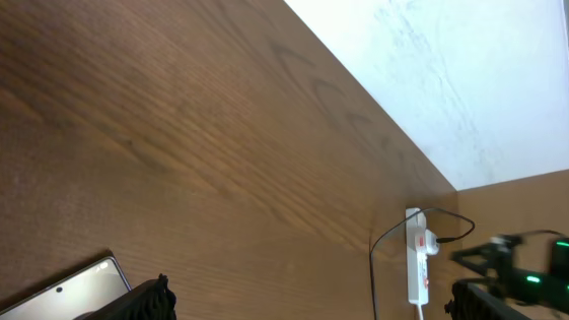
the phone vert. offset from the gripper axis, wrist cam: 10.6 centimetres down
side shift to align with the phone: 18.3 centimetres left
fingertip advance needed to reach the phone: 9.6 centimetres
